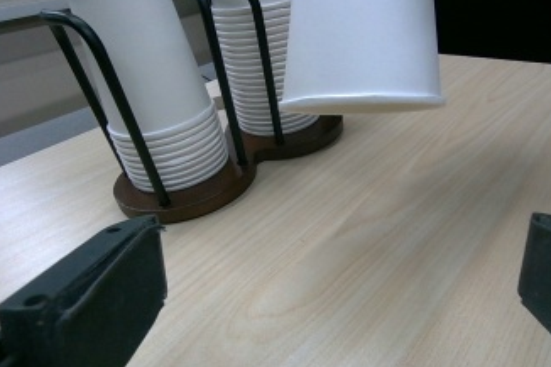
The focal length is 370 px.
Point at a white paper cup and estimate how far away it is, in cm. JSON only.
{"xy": [374, 29], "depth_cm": 14.1}
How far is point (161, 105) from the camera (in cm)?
22.5
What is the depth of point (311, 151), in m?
0.30
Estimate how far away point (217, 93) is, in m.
0.46
